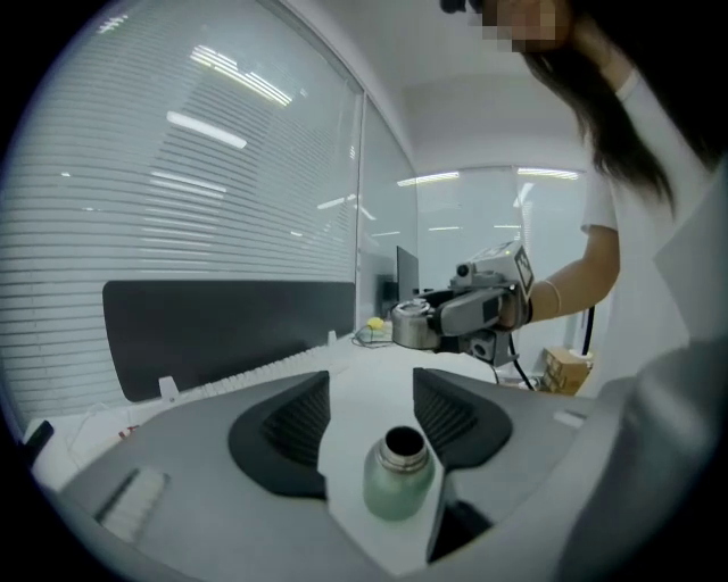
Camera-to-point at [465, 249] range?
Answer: 1.730 meters
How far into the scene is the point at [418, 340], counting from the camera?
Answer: 0.138 meters
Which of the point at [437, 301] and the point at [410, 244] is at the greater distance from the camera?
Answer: the point at [410, 244]
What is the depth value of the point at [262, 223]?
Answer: 0.433 meters
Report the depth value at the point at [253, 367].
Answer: 0.380 meters
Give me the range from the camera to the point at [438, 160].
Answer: 1.777 meters
